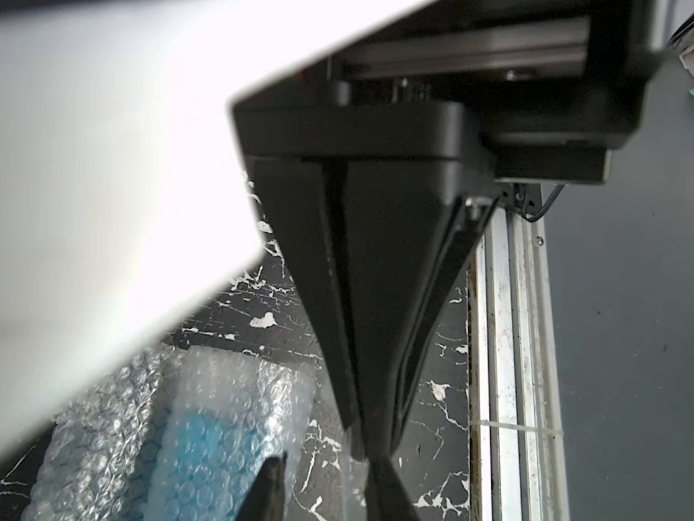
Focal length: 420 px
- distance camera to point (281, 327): 0.317 meters
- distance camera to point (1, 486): 0.230 meters
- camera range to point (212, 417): 0.239 meters
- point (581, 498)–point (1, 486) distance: 0.429 meters
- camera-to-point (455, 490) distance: 0.337 meters
